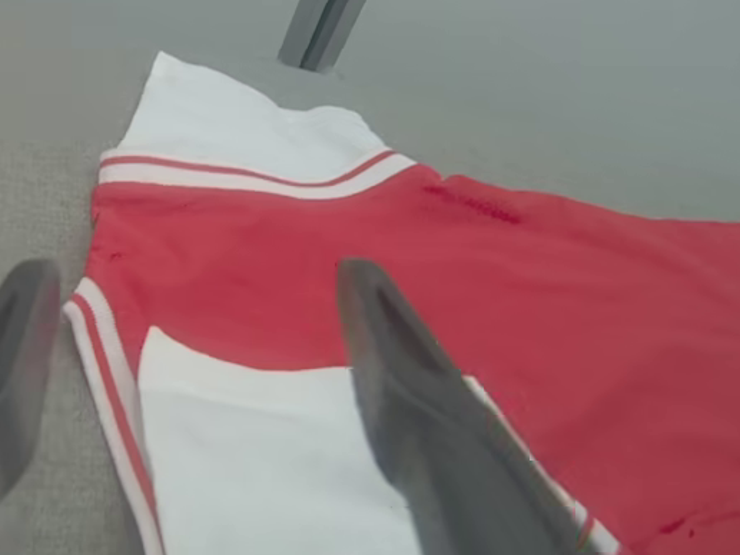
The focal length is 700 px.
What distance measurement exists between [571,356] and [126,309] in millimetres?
175

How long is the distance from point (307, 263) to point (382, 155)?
0.100 m

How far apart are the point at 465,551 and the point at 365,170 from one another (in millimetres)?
266

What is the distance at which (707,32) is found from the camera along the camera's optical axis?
0.853m

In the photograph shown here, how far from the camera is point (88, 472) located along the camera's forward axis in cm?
17.8

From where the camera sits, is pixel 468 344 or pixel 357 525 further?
pixel 468 344

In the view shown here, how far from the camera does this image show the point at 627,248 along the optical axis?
377mm

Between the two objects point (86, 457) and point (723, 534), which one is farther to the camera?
point (723, 534)

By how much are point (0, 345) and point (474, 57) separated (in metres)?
0.761

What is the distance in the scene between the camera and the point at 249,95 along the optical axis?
0.346 metres

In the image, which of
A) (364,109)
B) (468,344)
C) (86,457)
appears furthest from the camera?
(364,109)

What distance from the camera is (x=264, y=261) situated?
256 millimetres

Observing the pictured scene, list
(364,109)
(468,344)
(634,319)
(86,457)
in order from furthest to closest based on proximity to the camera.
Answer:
(364,109)
(634,319)
(468,344)
(86,457)

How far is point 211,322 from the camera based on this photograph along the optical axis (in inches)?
8.83

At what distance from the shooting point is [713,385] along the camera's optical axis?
1.058ft

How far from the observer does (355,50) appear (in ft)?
2.404

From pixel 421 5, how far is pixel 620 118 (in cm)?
31.1

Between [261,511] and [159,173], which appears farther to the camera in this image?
[159,173]

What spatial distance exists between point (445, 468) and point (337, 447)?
136 millimetres

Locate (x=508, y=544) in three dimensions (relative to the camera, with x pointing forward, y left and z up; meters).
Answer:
(0.070, -0.012, -0.024)

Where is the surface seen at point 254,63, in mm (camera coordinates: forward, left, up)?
(409, 68, 128)

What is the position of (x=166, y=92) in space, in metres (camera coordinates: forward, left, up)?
(0.318, 0.095, 0.088)

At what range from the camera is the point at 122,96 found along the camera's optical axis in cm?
31.0
